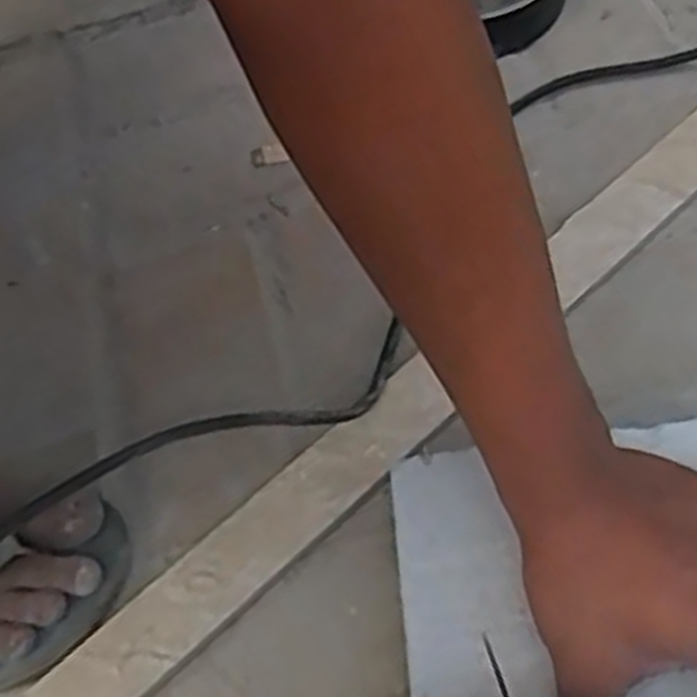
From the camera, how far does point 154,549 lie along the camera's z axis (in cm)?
54.4

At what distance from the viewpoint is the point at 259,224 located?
25.34 inches

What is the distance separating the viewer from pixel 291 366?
588 millimetres

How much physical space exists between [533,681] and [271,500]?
18.3 cm

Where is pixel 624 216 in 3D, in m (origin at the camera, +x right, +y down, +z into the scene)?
(0.172, -0.082, 0.593)

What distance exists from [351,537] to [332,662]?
66 millimetres

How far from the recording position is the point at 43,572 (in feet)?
1.696

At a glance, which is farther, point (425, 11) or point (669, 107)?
point (669, 107)

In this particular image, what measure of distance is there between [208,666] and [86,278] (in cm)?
26.0

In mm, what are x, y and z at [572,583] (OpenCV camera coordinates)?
(86, 89, 380)

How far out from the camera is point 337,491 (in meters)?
0.530

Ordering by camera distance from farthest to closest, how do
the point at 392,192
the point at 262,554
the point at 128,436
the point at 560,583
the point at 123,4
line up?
the point at 123,4 > the point at 128,436 > the point at 262,554 > the point at 560,583 > the point at 392,192

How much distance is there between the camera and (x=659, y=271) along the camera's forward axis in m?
0.579

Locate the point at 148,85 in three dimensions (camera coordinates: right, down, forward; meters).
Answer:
(-0.147, -0.196, 0.725)

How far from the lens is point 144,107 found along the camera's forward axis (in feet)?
2.332

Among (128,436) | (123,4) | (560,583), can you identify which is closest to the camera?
(560,583)

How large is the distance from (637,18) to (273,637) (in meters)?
0.493

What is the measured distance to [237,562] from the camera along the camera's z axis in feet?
1.702

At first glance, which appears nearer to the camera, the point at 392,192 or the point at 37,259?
the point at 392,192

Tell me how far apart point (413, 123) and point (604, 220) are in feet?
1.053

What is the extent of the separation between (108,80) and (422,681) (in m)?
0.516

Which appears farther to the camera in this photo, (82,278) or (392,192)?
(82,278)

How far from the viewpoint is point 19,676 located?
1.680 feet
